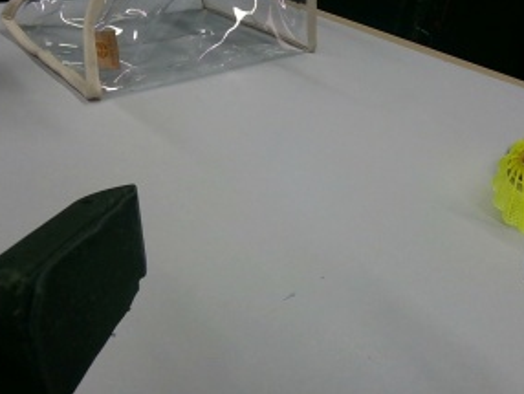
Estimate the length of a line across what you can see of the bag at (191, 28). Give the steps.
True span ≈ 31.3 cm
Opposite edges: (4, 28), (316, 28)
Apparent span = 316 − 4 = 312 px
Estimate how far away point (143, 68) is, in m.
0.36
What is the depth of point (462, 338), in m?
0.17
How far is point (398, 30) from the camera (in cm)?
182.3
